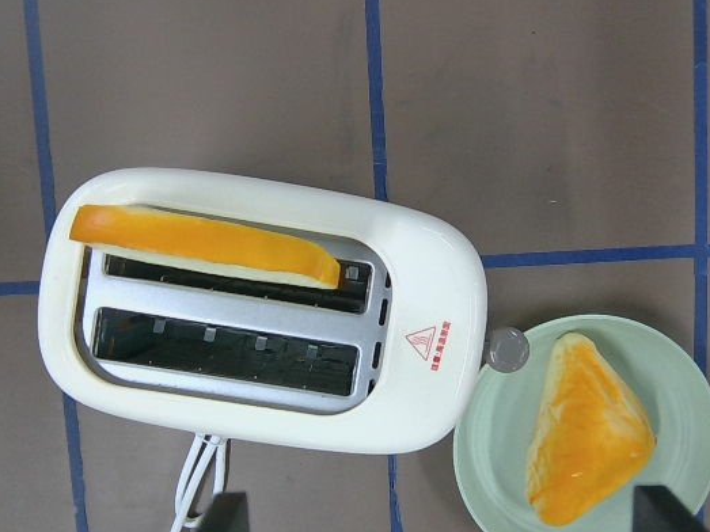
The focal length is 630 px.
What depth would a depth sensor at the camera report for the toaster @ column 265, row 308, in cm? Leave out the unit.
31.5
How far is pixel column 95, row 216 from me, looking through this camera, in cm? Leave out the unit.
24.4
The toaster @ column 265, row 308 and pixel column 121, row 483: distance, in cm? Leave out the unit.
27.2
